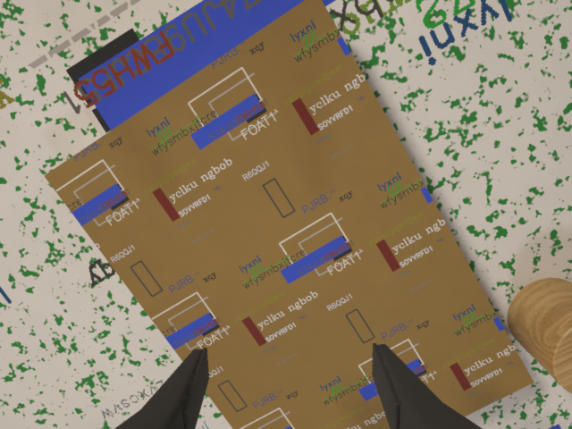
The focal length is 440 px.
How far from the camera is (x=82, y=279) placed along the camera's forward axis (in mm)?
270

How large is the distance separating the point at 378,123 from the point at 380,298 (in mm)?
94

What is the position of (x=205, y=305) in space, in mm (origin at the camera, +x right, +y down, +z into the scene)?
(-45, 50, 241)

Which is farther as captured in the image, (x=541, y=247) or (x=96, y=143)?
(x=541, y=247)

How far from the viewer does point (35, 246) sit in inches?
10.45

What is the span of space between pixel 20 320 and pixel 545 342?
0.310 m

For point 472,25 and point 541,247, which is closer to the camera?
point 472,25

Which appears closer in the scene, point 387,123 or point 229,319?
point 387,123

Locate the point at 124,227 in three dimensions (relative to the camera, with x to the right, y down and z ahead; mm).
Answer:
(-86, 7, 231)

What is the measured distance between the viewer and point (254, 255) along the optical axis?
23.4 centimetres

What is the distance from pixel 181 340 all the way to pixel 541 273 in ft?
0.714

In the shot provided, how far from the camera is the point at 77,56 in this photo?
0.787 ft

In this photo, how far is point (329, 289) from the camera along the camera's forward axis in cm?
23.8

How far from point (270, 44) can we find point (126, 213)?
4.46 inches

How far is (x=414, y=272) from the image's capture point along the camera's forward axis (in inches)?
9.24

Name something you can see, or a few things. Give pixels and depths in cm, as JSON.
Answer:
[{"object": "cylinder", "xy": [545, 325], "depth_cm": 23.4}, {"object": "book", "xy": [289, 238], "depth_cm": 23.1}]

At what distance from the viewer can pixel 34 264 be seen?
10.56 inches

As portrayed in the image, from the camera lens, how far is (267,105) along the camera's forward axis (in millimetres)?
216
